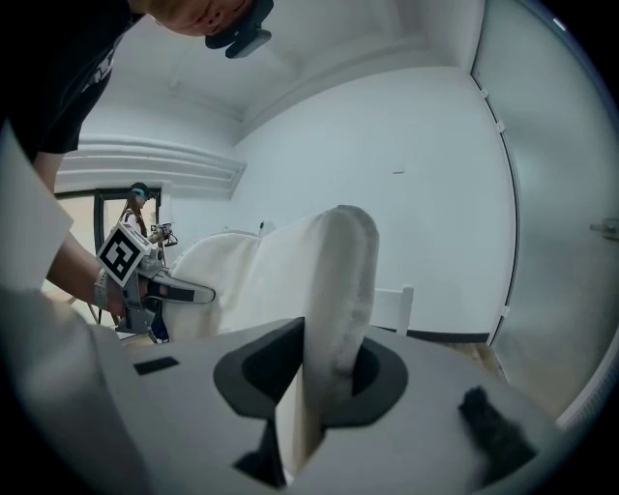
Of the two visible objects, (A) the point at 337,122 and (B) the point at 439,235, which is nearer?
(B) the point at 439,235

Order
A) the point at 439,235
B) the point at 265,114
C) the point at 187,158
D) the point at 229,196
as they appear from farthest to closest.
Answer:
the point at 229,196, the point at 265,114, the point at 187,158, the point at 439,235

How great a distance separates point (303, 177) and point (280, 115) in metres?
1.051

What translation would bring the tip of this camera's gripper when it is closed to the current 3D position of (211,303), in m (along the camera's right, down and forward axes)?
(-0.153, 0.038, 0.092)

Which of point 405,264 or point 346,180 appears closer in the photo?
point 405,264

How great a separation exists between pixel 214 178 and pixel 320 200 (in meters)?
1.788

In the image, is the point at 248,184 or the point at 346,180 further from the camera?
the point at 248,184

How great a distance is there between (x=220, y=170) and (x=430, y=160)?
2567 mm

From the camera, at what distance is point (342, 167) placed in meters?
1.229

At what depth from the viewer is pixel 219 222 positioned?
2094mm

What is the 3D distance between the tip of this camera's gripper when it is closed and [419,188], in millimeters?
1275

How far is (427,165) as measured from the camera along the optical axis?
85.9cm

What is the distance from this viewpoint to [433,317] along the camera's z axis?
943 millimetres

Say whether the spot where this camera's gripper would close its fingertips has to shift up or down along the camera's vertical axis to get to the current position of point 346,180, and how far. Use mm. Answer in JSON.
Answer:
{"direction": "up", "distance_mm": 649}

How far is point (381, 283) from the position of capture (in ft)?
3.845

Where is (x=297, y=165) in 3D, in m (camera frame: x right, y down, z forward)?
(-0.150, -0.887, 1.481)

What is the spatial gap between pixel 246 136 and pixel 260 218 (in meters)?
1.474

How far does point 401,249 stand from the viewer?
3.467 ft

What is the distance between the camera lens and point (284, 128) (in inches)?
59.57

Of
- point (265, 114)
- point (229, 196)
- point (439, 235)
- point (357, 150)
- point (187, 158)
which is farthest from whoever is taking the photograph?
point (229, 196)

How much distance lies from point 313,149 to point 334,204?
0.645m

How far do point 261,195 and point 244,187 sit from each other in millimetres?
470

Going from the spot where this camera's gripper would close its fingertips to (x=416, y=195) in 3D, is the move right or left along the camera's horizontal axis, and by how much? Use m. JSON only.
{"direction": "right", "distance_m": 0.817}

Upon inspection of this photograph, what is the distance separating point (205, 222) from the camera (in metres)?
1.918

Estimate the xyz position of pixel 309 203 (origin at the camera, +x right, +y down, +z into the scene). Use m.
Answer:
(-0.021, -0.441, 1.463)

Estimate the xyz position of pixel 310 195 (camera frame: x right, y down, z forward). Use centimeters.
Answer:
(-0.1, -51.7, 144.1)

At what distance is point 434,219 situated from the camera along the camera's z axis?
0.896 meters
